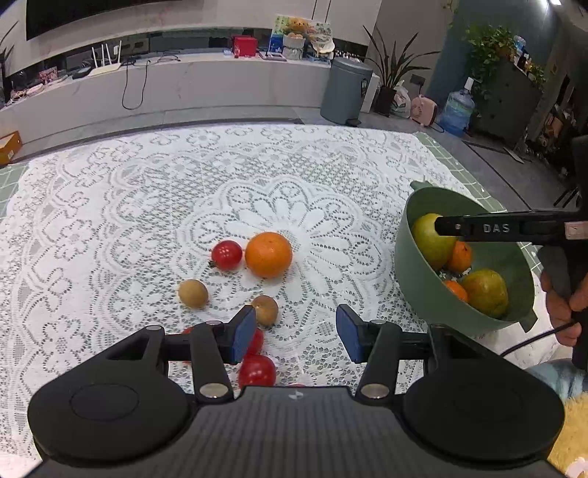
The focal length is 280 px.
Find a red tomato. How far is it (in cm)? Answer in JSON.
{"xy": [226, 254], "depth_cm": 26.7}
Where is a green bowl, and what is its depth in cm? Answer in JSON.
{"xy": [419, 290], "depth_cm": 24.7}
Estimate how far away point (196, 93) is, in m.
1.367
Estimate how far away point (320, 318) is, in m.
0.264
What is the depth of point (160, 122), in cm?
129.8
